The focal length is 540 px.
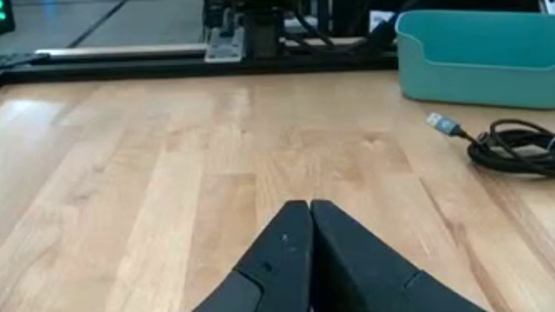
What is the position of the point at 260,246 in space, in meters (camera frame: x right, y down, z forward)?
(-0.003, 0.014, 0.084)

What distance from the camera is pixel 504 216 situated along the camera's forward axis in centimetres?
41.7

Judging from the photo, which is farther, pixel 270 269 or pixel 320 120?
pixel 320 120

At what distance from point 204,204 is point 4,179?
0.195 metres

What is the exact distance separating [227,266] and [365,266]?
298mm

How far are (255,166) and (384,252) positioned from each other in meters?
0.418

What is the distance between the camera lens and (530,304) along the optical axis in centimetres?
33.0

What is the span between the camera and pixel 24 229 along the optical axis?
1.338 feet

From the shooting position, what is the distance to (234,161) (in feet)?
1.658

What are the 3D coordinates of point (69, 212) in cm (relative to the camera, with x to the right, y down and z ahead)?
(-16.8, 4.6, 43.0)

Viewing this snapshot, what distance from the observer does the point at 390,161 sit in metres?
0.499

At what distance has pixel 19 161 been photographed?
0.512m

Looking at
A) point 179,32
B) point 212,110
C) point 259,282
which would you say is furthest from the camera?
point 179,32

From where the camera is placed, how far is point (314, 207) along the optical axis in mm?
102

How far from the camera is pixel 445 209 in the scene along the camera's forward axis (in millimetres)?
425

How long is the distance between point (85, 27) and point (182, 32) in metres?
0.937

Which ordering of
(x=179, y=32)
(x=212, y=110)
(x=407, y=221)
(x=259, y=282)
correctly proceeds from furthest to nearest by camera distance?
1. (x=179, y=32)
2. (x=212, y=110)
3. (x=407, y=221)
4. (x=259, y=282)

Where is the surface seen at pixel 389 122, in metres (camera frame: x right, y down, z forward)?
(0.118, -0.036, 0.579)

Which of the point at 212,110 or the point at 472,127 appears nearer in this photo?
the point at 472,127

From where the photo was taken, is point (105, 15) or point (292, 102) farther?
point (105, 15)

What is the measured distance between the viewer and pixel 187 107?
633 mm

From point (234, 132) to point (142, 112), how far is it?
0.126 m

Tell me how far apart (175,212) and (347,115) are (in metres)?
0.251
